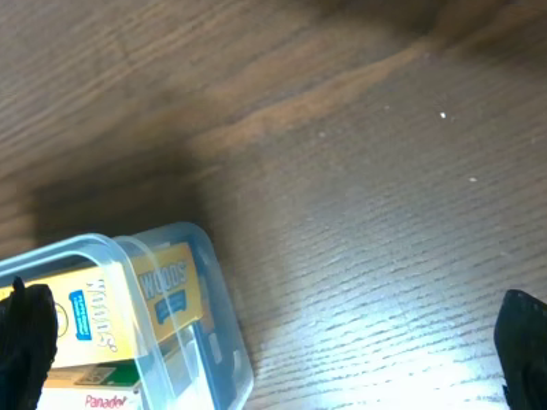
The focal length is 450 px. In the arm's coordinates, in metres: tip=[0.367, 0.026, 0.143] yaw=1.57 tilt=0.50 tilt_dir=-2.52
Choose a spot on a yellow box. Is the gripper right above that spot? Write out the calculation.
Yellow box: at (92, 333)
Going straight down, the gripper lands at: (362, 218)
Offset right in the picture ≈ -0.105 m
Offset up in the picture ≈ -0.043 m
Picture right, in the arm's axes = (cos(yaw), sin(yaw)) = (cos(1.57), sin(1.57)) = (0.001, 1.000)
Picture up, in the arm's axes = (-sin(yaw), cos(yaw)) = (-1.000, 0.001)
Move = offset right × picture right + offset up × picture up = -0.105 × (0.001, 1.000) + (-0.043) × (-1.000, 0.001) = (0.043, -0.105) m
Goal = tip + move = (0.367, 0.026) + (0.043, -0.105) = (0.410, -0.079) m
Distance to move = √(0.043² + (-0.105)²) = 0.113 m
Lined up (within 0.02 m)? 0.113 ≥ 0.02, so no
